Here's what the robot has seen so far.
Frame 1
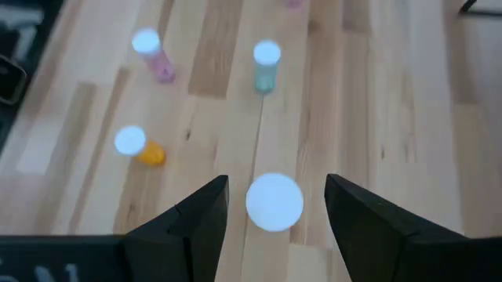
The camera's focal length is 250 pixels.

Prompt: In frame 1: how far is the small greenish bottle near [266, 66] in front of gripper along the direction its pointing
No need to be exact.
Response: The fingertips would draw even with the small greenish bottle near [266, 66] after a forward move of 16 centimetres.

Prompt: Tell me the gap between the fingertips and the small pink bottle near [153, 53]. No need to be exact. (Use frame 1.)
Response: Straight-line range from the fingertips to the small pink bottle near [153, 53]: 20 centimetres.

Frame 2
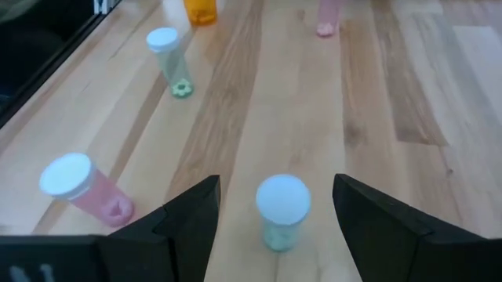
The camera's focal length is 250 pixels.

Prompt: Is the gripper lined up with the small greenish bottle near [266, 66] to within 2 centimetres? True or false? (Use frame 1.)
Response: false

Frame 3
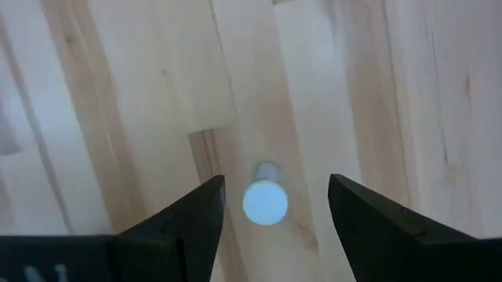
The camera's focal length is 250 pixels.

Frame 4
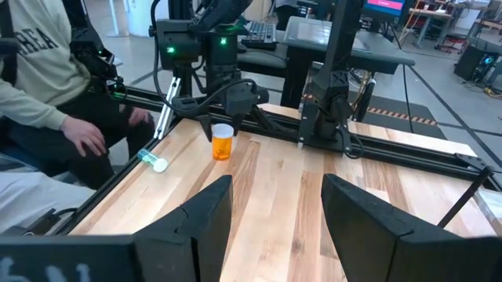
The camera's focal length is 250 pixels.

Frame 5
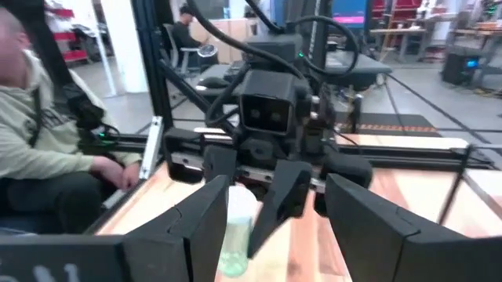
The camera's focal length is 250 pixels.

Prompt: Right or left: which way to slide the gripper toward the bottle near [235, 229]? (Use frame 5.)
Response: For alignment with the bottle near [235, 229], the direction of travel is left.

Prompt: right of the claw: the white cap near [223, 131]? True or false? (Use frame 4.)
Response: false

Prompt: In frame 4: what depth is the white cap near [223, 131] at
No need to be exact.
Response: The white cap near [223, 131] has a depth from the camera of 52 centimetres.

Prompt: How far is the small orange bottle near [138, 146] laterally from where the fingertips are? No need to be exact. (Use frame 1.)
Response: The arm's lateral step to align the jaws with the small orange bottle near [138, 146] is 11 centimetres left.

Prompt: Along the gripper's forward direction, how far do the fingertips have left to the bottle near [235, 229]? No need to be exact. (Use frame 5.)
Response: The forward distance from the fingertips along the gripper's axis to the bottle near [235, 229] is 3 centimetres.

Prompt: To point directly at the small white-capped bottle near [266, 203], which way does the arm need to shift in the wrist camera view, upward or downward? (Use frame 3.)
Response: Aiming the end effector at the small white-capped bottle near [266, 203] requires, in the camera image, a move down.

